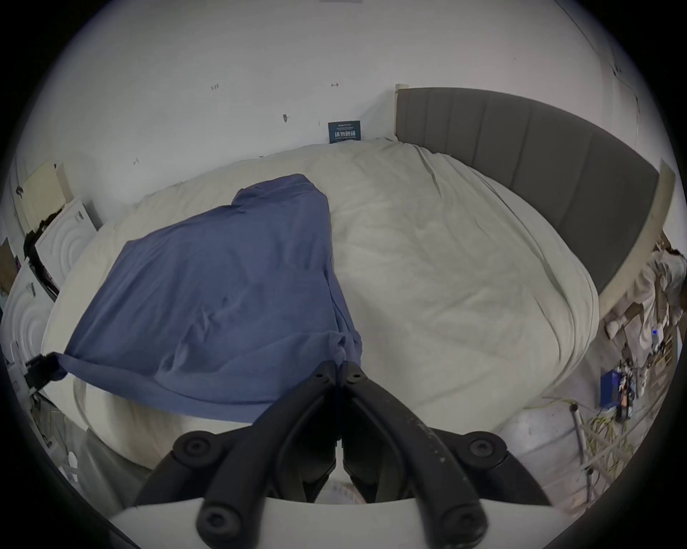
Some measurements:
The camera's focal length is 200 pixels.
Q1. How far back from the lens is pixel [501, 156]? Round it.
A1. 14 in.

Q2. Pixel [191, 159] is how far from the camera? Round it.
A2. 31 in.

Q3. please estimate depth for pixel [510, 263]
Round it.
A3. 11 in.

